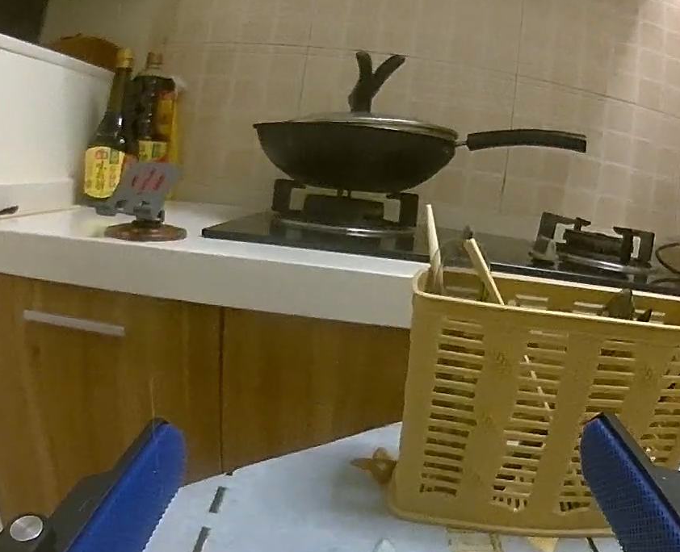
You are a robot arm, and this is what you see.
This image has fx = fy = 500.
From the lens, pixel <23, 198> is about 0.63 m away.
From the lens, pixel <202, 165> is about 1.03 m away.
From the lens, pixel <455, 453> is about 0.26 m away.
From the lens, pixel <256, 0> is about 0.96 m away.
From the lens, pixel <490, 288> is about 0.28 m away.
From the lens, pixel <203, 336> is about 0.48 m away.
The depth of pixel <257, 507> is 0.28 m.
